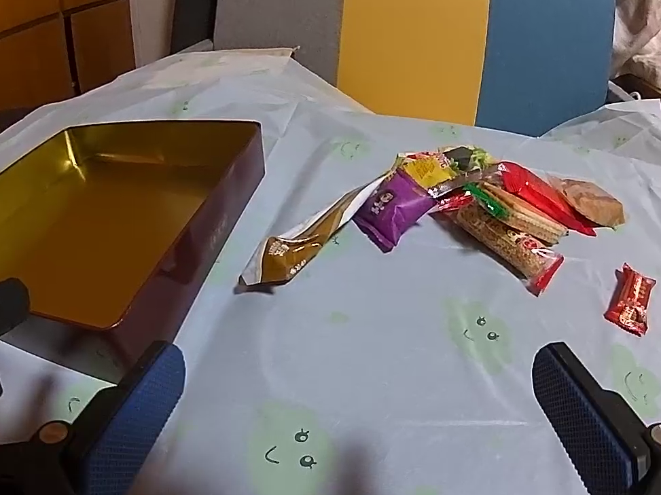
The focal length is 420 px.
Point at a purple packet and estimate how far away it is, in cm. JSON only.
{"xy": [401, 201], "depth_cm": 34.0}
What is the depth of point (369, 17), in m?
1.009
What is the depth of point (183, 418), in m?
0.199
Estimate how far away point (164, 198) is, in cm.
38.0
